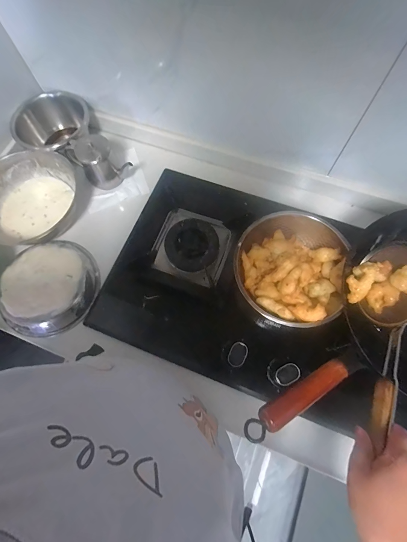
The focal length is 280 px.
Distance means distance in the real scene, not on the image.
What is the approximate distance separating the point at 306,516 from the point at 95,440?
1.20m

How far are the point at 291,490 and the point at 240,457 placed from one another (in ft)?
0.75

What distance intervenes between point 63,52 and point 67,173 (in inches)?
11.38

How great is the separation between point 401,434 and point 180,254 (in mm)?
473

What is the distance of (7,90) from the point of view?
81.7 cm

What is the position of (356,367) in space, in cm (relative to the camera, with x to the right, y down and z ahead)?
(22.6, 14.3, 40.7)

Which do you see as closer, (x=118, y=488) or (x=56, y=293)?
(x=118, y=488)

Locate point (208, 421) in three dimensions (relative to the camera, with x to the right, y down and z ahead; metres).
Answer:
(0.007, 0.200, 0.366)

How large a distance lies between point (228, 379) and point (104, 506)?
39.8cm

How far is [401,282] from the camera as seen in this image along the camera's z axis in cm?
43.4

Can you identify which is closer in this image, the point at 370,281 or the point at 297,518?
the point at 370,281

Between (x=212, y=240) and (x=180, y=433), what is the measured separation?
0.41 metres

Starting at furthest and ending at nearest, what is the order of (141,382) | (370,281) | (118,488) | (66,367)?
(370,281)
(141,382)
(66,367)
(118,488)

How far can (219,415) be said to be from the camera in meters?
0.53

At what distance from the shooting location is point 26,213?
0.69m

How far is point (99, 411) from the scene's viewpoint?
0.26 meters

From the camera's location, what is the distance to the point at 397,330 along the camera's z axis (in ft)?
1.34

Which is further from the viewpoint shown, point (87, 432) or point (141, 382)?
point (141, 382)

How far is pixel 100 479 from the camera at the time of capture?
0.664ft

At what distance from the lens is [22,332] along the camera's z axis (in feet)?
2.00

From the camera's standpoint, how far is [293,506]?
110.4 cm

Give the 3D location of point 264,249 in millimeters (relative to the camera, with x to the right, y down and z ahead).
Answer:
(126, -44, 567)

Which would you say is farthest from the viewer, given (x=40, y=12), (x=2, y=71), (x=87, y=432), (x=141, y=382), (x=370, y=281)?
(x=2, y=71)
